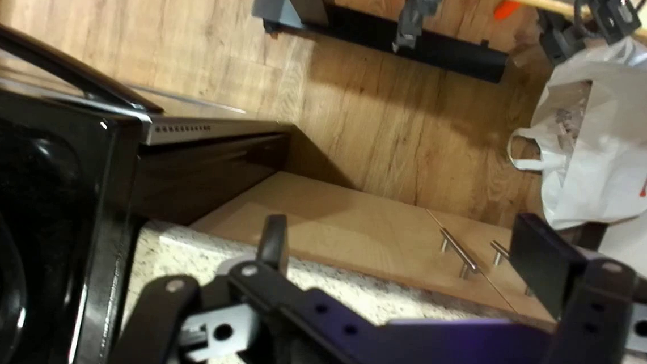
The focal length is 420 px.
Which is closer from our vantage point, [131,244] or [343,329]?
[343,329]

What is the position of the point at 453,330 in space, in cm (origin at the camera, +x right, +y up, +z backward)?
(3.0, -3.4, -9.4)

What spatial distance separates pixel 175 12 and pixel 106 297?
2.965 feet

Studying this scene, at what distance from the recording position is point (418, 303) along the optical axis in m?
0.351

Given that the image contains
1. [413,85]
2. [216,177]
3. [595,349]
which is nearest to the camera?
[595,349]

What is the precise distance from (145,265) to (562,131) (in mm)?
846

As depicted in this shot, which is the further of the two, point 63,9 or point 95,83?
point 63,9

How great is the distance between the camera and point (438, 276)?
1.671 ft

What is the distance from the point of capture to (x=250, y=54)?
105.5cm

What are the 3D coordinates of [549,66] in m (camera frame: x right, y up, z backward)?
(0.543, 0.279, -1.008)

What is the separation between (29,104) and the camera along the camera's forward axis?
0.966ft

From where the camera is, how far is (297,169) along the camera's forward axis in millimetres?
1084

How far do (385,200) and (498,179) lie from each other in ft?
1.020

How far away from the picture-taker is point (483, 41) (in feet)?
3.303

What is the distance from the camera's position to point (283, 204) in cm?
67.7

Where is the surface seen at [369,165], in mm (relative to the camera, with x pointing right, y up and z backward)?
(120, 41, -1070)

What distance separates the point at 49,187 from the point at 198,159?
0.580ft

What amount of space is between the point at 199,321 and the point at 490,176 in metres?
1.048

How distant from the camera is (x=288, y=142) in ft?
3.519

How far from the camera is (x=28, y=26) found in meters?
1.079

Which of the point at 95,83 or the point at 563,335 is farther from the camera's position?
the point at 95,83

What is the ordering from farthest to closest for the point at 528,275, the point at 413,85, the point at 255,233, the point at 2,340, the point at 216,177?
the point at 413,85
the point at 216,177
the point at 255,233
the point at 2,340
the point at 528,275

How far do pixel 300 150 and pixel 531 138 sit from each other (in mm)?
567
